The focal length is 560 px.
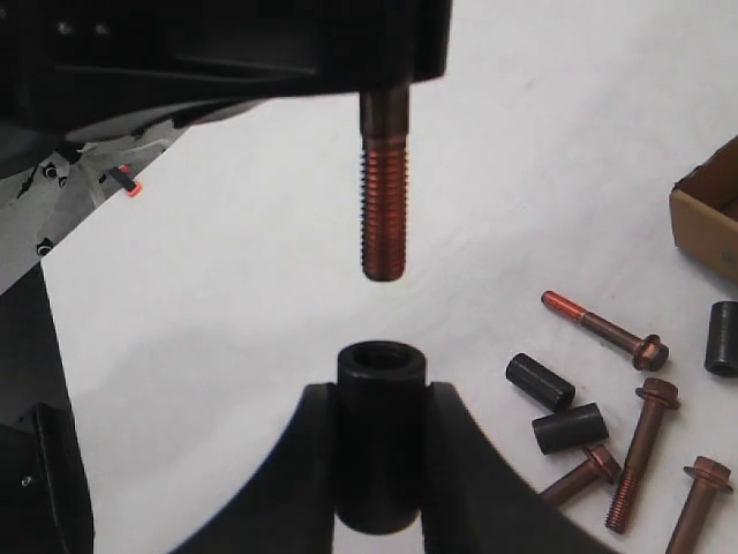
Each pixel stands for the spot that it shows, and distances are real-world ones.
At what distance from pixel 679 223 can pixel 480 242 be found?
12.3cm

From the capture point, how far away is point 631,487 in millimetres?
261

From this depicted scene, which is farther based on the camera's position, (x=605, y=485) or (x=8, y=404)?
(x=8, y=404)

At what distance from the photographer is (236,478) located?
1.203 ft

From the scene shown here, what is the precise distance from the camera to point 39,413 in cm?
47.9

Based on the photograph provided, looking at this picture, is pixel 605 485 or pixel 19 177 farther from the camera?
pixel 19 177

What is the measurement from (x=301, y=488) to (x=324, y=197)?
1.342 feet

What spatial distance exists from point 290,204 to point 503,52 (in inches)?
8.87

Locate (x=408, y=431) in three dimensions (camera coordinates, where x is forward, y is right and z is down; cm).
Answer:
(10.6, 0.6, 3.3)

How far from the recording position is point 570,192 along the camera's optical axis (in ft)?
1.23

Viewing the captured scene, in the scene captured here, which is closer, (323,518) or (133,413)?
(323,518)

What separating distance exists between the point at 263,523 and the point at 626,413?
264mm

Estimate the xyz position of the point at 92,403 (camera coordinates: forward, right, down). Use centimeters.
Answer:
(46.8, -23.2, 12.4)

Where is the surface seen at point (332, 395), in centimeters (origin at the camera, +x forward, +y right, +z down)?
(10.9, -0.8, 2.8)

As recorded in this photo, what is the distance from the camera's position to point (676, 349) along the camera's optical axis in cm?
29.4

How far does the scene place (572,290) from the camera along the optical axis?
336 millimetres

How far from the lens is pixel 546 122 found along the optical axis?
418 millimetres

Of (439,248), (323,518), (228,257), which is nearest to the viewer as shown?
(323,518)

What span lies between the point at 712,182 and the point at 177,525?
37.9cm

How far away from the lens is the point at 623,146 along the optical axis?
37.6cm

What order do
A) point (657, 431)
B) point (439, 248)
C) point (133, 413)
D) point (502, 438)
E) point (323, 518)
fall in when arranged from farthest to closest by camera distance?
point (133, 413) → point (439, 248) → point (502, 438) → point (657, 431) → point (323, 518)

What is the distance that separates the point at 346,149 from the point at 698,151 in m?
0.27

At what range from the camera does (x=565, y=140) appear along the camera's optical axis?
400mm
